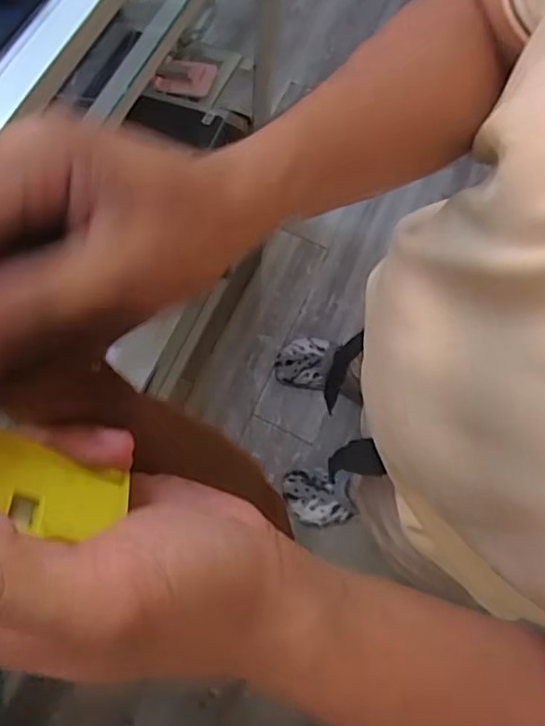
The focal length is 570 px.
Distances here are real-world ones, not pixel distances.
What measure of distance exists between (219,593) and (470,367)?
0.156 metres

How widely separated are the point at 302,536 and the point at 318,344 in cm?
40.6

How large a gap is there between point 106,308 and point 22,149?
0.186 feet

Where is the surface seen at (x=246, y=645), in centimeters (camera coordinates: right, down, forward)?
(-1.0, 8.2, 19.9)

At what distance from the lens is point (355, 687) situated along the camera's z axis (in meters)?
0.226

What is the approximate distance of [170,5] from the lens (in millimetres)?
747

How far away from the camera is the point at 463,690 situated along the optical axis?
258 mm

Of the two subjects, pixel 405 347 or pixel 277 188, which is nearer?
pixel 277 188

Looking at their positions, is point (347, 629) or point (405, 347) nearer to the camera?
point (347, 629)

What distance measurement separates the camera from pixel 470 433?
0.281 m

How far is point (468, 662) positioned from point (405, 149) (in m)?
0.236

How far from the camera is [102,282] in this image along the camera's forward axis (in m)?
0.174

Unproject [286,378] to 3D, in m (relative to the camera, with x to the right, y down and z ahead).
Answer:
(0.024, 0.016, 1.349)

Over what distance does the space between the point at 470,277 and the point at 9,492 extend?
0.694 ft

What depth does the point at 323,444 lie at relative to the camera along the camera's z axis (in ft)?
4.560

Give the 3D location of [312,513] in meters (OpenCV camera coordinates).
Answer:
(0.074, 0.289, 1.305)

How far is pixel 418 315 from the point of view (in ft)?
1.091

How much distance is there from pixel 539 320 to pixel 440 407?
0.298ft

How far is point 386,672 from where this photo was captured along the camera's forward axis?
0.234 meters

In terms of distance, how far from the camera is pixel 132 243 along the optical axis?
0.175 meters
